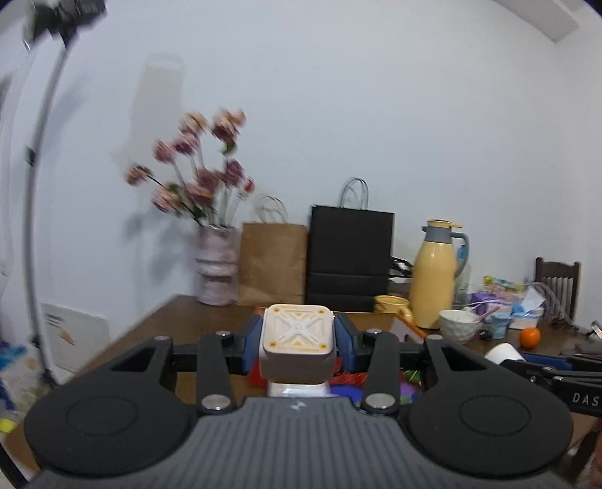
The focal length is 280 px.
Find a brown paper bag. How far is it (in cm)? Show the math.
Location: (272, 248)
Edges: (240, 263), (305, 266)
Apparent size = √((305 - 240)² + (266 - 263)²) = 65 px
True size ≈ 20.6 cm
Depth = focal length · true size / apparent size = 280 · 20.6 / 65 = 88.7 cm
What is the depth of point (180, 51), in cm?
82.7
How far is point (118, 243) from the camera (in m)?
0.885
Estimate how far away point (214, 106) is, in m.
0.864
